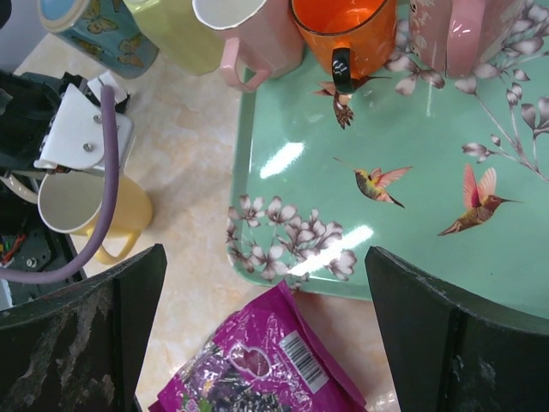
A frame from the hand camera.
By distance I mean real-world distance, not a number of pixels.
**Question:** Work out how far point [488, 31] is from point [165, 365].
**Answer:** 44.5 centimeters

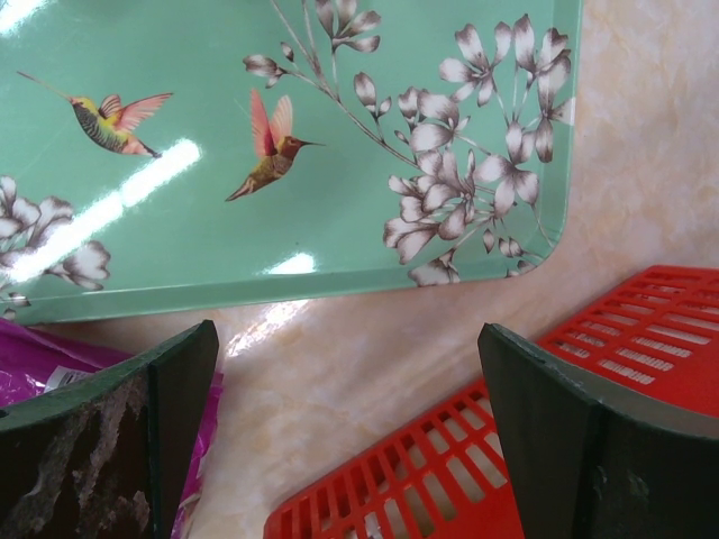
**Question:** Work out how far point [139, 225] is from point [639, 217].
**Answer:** 38.1 centimeters

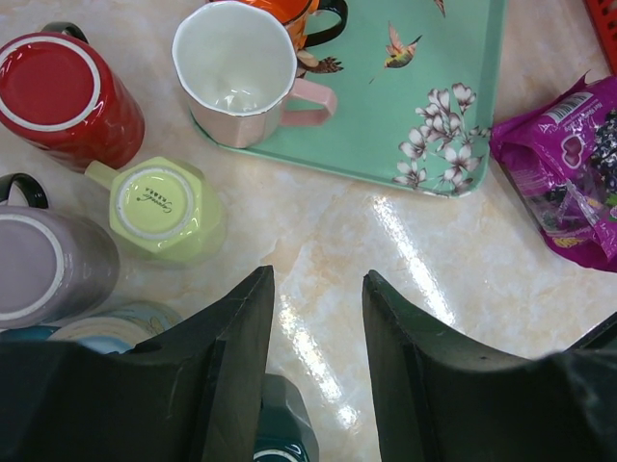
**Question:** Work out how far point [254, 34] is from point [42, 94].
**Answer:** 15.4 centimeters

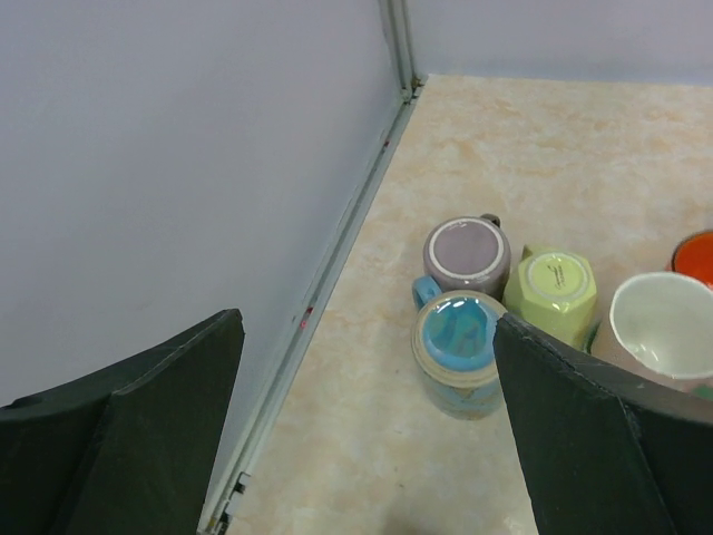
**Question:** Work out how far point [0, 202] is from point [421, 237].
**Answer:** 40.7 centimeters

